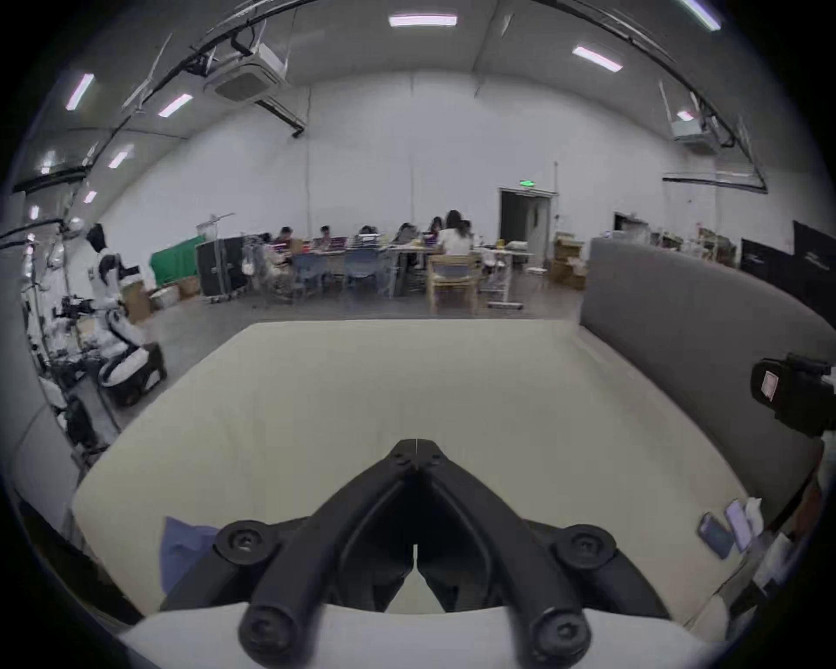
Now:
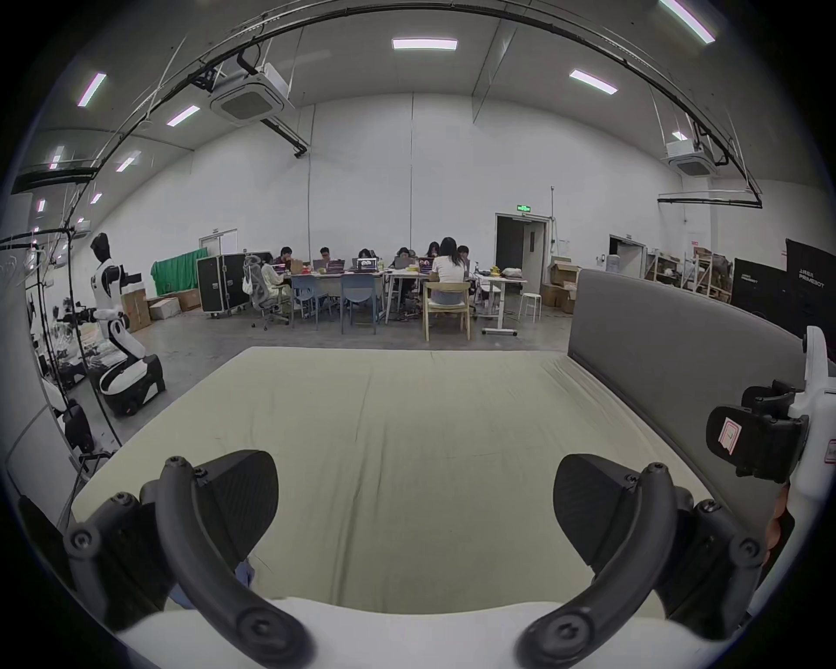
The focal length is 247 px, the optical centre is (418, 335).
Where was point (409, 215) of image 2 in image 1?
[410, 191]
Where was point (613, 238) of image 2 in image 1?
[617, 215]
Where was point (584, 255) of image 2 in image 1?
[588, 232]
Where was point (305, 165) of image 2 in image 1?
[303, 145]
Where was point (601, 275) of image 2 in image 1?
[615, 244]
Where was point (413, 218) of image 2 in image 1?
[414, 194]
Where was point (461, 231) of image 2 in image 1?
[463, 207]
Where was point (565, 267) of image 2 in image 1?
[569, 243]
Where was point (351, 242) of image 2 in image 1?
[351, 220]
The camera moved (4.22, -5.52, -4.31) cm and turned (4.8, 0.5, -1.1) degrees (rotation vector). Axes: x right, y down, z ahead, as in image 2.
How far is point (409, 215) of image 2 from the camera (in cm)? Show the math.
Same point in image 1: (410, 191)
Lens distortion: too large to triangulate
Depth ≈ 544.5 cm
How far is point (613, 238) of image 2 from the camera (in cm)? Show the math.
Same point in image 1: (617, 215)
Lens distortion: too large to triangulate
Depth ≈ 571.7 cm
